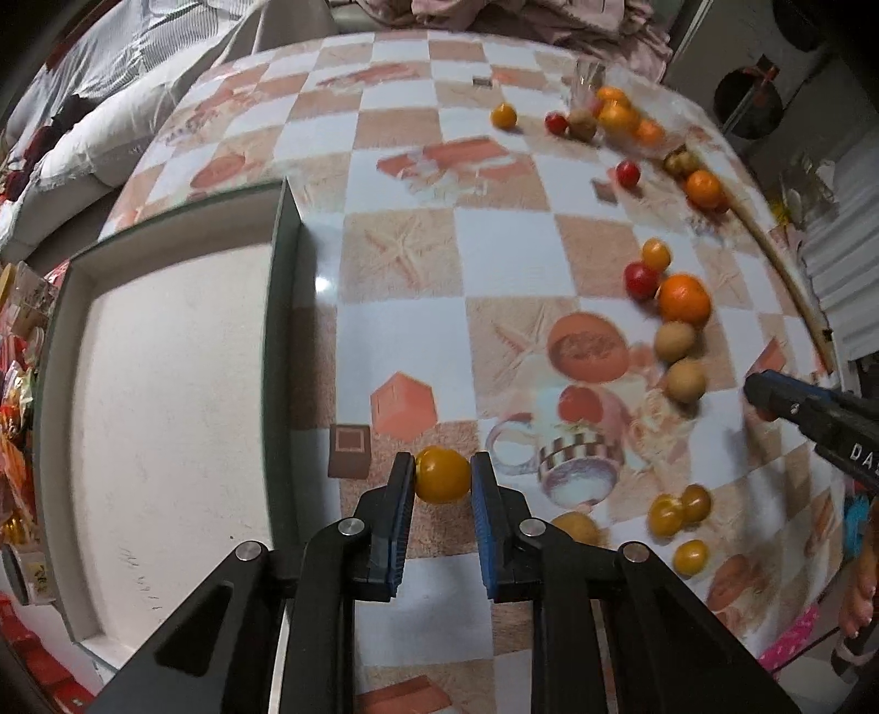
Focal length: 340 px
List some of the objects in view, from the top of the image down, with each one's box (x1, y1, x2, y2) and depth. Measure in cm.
1. orange tangerine: [598, 102, 640, 133], 20.2 cm
2. brown round nut: [568, 109, 598, 142], 20.8 cm
3. red cherry tomato: [544, 111, 569, 136], 21.1 cm
4. orange tangerine: [635, 119, 665, 147], 20.5 cm
5. red cherry tomato: [615, 160, 641, 189], 20.0 cm
6. red cherry tomato: [624, 262, 659, 301], 17.0 cm
7. orange tangerine: [658, 274, 712, 329], 15.8 cm
8. red cherry tomato: [558, 386, 603, 423], 16.4 cm

